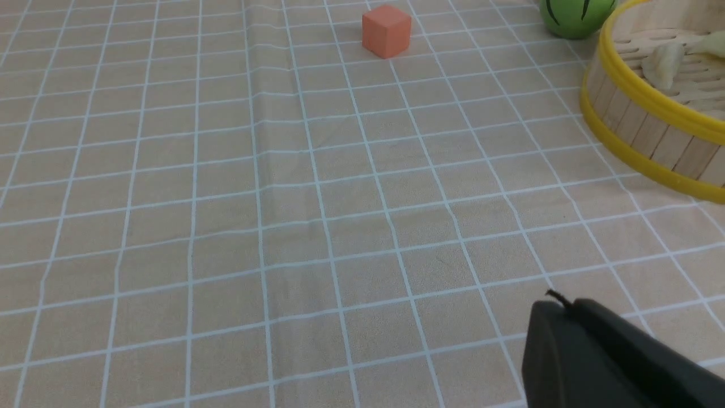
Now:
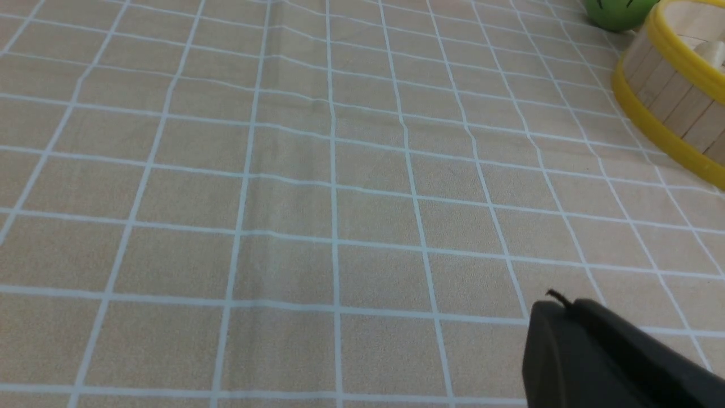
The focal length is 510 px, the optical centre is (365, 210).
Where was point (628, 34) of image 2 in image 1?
[592, 35]
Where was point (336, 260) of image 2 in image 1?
[355, 386]
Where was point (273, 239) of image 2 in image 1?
[301, 381]
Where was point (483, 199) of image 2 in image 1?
[472, 281]
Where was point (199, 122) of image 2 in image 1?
[219, 280]
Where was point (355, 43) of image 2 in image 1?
[334, 143]
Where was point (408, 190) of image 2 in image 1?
[404, 293]
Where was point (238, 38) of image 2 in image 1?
[233, 175]
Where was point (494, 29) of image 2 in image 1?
[458, 79]
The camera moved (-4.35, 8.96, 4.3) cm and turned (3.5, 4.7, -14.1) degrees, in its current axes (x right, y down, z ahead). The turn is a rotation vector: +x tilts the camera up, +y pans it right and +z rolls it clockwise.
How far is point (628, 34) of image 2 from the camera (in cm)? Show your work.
Match in image 1: (592, 35)
Lens distortion: small
Without the rotation = (592, 35) rotated by (-3.5, -4.7, 14.1) degrees = (571, 126)
Disparity in y = 126 - 34 = 92 px
Pixels from centre = 126 - 210 = -84 px
Depth = (focal length × move down - pixels from centre × move ahead) / disparity = (510 × 8.96 - (-84) × 4.3) / 92 = (4569.6 - (-361.2)) / 92 = 4930.8 / 92 = 53.6 cm
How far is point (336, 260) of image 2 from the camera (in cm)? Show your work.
Match in image 1: (355, 386)
Lens distortion: small
Without the rotation = (355, 386) rotated by (-3.5, -4.7, 14.1) degrees = (265, 410)
Disparity in y = 410 - 260 = 150 px
Pixels from centre = 410 - 210 = 200 px
Depth = (focal length × move down - pixels from centre × move ahead) / disparity = (510 × 8.96 - 200 × 4.3) / 150 = (4569.6 - 860) / 150 = 3709.6 / 150 = 24.7 cm
